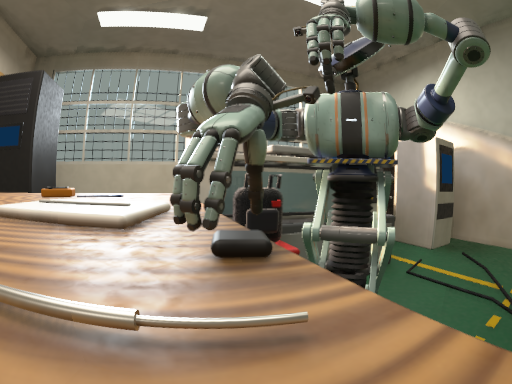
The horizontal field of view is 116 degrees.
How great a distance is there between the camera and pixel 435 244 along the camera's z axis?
2828mm

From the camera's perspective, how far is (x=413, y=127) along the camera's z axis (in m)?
0.640

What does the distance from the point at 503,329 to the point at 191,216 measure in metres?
1.915

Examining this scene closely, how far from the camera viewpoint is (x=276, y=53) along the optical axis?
187.77 inches

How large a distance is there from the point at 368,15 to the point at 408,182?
3.519 m

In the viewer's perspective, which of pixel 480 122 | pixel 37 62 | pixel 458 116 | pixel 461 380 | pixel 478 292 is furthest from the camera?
pixel 37 62

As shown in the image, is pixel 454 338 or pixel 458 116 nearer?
pixel 454 338

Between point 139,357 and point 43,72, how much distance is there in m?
3.323

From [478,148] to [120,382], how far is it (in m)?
4.649

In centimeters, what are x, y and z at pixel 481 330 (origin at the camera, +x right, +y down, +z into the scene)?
(138.7, 85.2, 94.1)

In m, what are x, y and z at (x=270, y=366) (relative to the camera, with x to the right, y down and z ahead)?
(0.007, 0.081, 0.098)

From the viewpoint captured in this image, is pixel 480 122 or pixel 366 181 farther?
pixel 480 122

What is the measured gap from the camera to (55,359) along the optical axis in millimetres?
74

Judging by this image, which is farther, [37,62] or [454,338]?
[37,62]

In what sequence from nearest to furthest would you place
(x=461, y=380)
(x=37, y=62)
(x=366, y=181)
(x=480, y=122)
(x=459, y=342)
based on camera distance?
(x=461, y=380)
(x=459, y=342)
(x=366, y=181)
(x=480, y=122)
(x=37, y=62)

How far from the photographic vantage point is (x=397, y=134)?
0.645 m

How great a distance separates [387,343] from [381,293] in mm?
2024

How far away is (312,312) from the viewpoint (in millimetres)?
151

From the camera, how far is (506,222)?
242.6 cm

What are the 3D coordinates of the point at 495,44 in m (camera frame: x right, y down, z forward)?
(3.820, -2.353, 2.214)

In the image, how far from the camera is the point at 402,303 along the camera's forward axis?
1.526 m

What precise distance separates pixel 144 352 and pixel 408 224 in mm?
3899

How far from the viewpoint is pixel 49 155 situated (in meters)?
2.427
